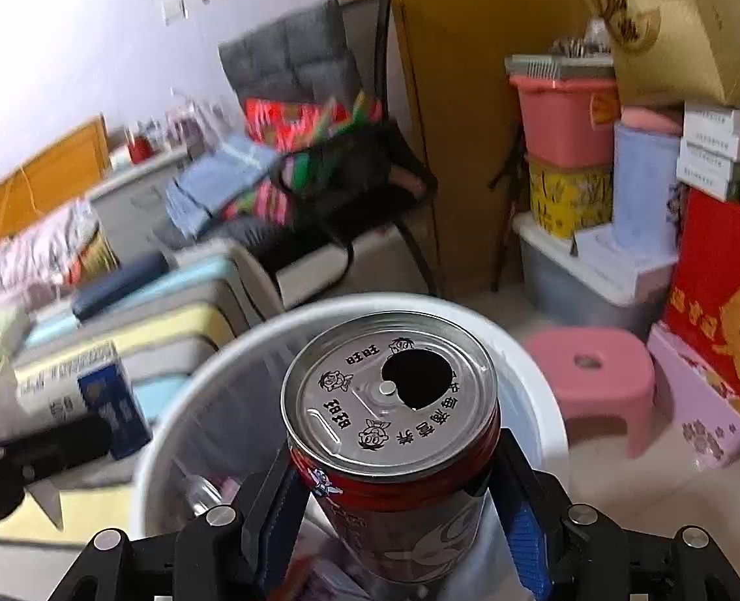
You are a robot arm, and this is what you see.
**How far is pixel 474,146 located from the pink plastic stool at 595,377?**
59.5 cm.

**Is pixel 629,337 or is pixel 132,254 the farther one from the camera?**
Pixel 132,254.

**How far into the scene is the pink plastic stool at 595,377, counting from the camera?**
59.9 cm.

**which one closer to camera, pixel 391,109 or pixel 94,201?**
Pixel 391,109.

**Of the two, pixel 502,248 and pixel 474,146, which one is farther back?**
Pixel 502,248.

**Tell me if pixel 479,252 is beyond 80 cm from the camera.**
Yes.

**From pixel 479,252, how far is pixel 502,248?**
6.4 cm.

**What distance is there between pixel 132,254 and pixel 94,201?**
23.2 cm.

